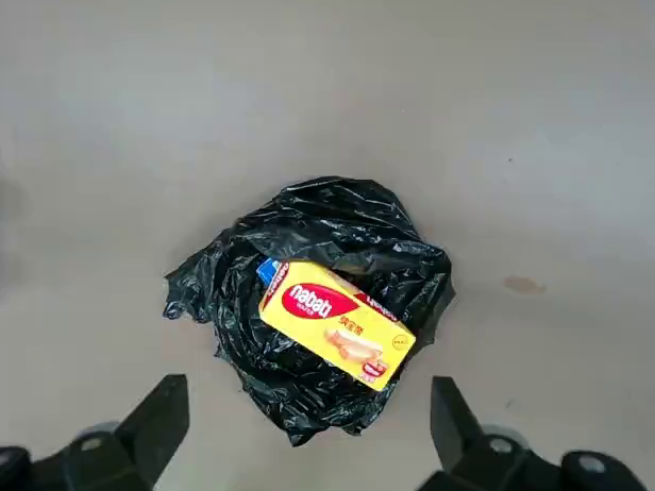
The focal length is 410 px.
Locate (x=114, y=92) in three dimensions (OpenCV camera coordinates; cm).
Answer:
(-29.2, -20.9, 56.8)

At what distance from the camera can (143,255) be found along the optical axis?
616 millimetres

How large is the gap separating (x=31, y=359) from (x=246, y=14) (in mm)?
612

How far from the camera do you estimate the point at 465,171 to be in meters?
0.602

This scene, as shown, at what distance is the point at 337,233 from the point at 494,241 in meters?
0.246

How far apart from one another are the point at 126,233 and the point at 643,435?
915 mm

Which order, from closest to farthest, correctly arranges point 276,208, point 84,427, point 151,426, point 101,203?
point 151,426
point 276,208
point 101,203
point 84,427

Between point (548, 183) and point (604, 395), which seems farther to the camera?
point (604, 395)

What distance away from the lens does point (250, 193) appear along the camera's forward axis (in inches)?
23.60

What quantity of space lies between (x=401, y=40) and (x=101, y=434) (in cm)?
58.9

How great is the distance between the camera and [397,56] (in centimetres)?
56.7

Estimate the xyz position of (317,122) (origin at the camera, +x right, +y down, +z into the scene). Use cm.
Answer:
(-1.4, -17.3, 58.1)

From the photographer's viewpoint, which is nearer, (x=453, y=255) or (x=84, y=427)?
(x=453, y=255)

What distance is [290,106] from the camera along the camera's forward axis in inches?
22.68

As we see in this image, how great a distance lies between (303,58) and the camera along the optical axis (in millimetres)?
564

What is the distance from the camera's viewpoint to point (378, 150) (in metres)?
0.591

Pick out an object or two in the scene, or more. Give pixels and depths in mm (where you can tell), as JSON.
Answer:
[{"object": "yellow snack packet", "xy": [337, 322], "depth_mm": 549}, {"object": "black bag", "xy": [311, 221]}]

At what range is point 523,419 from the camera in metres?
0.686
